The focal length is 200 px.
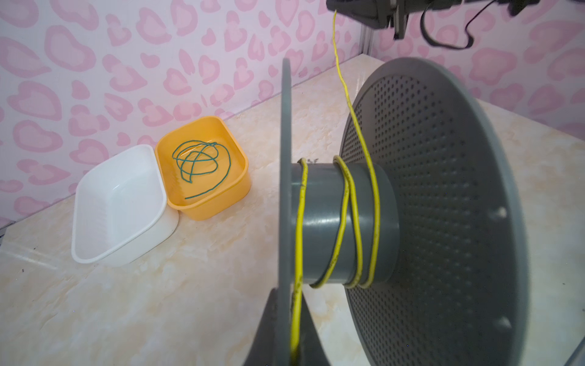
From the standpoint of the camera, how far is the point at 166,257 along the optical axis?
0.375 metres

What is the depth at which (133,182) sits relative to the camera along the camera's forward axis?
0.498 meters

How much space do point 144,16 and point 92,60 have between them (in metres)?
0.137

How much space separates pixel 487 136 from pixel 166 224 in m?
0.421

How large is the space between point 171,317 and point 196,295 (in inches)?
1.70

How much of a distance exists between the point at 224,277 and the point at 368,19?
40.7cm

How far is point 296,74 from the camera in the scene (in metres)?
0.686

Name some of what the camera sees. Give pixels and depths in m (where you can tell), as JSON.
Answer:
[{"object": "green cable", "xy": [201, 162]}, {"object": "white tub", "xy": [126, 247], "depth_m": 0.337}, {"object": "orange tub", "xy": [221, 206], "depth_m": 0.396}, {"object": "yellow cable", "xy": [354, 203]}]

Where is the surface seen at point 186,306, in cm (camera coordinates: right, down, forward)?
(-15.4, 18.1, 32.0)

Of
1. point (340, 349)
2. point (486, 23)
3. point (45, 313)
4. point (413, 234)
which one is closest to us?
point (413, 234)

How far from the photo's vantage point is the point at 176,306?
1.057 feet

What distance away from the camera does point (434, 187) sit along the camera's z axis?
0.291 feet

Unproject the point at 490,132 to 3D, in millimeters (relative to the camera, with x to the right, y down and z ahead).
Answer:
(69, -16, 68)

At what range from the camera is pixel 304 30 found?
61.7 centimetres

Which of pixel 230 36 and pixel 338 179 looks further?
pixel 230 36

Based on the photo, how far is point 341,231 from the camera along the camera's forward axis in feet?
0.360

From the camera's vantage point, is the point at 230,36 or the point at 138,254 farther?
the point at 230,36

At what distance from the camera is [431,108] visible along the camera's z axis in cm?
8.8
